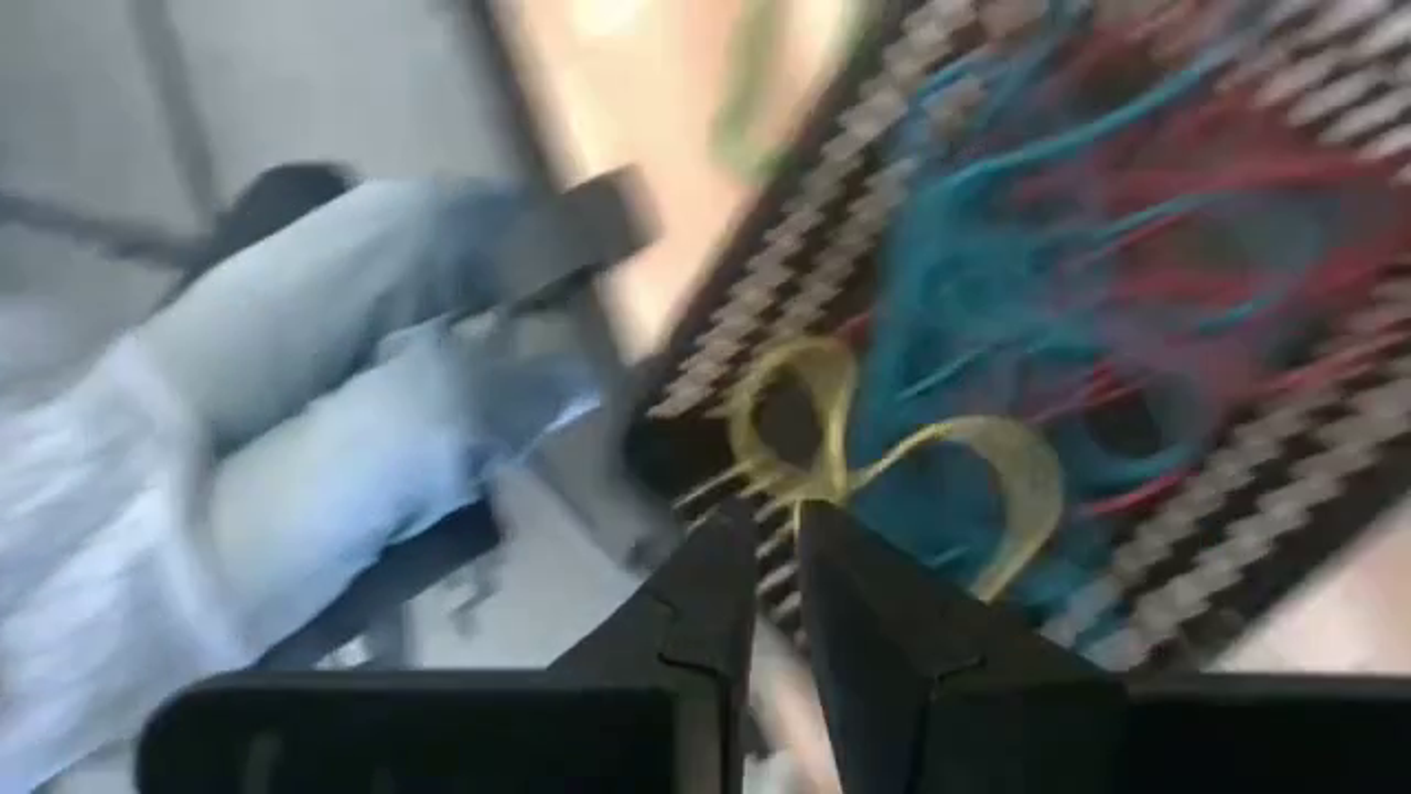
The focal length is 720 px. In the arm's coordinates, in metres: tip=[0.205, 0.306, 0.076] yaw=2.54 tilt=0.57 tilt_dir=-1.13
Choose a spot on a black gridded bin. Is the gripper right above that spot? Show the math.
Black gridded bin: at (1235, 331)
Where the gripper would land: (905, 454)
Offset right in the image ≈ 0.066 m
Offset up in the image ≈ 0.029 m
Image right, in the arm's axes = (cos(yaw), sin(yaw)) = (cos(2.54), sin(2.54)) = (-0.824, 0.566)
Image up, in the arm's axes = (-sin(yaw), cos(yaw)) = (-0.566, -0.824)
Move = offset right × image right + offset up × image up = 0.066 × (-0.824, 0.566) + 0.029 × (-0.566, -0.824) = (-0.071, 0.013) m
Goal = tip + move = (0.205, 0.306) + (-0.071, 0.013) = (0.134, 0.319) m
Distance to move = √((-0.071)² + 0.013²) = 0.072 m
Lined up (within 0.02 m)? 0.072 ≥ 0.02, so no
